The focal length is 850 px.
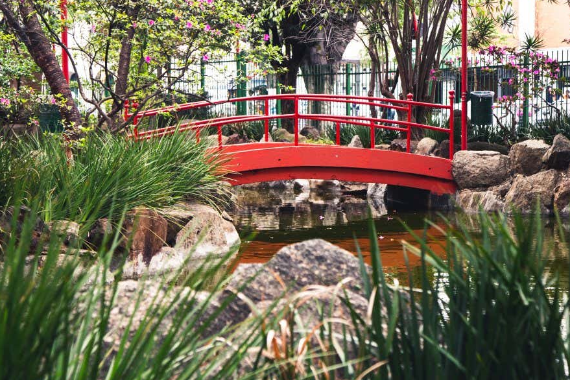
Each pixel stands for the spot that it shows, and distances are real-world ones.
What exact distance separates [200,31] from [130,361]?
889cm

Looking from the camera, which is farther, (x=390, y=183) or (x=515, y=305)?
(x=390, y=183)

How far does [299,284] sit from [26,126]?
12.4m

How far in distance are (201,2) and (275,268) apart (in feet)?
25.4

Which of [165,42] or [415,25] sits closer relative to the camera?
[165,42]

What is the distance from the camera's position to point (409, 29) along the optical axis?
57.9ft

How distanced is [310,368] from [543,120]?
13907 millimetres

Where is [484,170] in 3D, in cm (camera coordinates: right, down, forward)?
(314, -30, 1334)

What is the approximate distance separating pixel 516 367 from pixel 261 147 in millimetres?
10692

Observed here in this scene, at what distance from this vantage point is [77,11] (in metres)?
10.1

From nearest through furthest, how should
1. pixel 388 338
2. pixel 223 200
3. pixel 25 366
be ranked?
pixel 25 366, pixel 388 338, pixel 223 200

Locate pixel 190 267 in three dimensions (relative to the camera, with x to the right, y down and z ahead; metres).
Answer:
(-0.93, 0.76, 8.34)

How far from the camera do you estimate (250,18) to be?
12.0m

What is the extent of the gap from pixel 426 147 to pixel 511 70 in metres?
2.25

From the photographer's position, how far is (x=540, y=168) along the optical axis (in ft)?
43.9

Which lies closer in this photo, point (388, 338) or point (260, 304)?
point (388, 338)

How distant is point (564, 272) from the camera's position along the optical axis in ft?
27.7

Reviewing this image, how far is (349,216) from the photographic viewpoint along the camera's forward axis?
13.7 meters

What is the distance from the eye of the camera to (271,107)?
2344cm

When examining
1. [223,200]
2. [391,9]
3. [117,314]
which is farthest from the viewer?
[391,9]

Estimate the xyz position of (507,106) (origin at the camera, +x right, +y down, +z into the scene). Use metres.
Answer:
(4.18, -1.58, 15.92)

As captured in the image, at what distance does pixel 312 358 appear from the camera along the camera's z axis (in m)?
2.05

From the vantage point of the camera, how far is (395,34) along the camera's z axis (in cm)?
1752
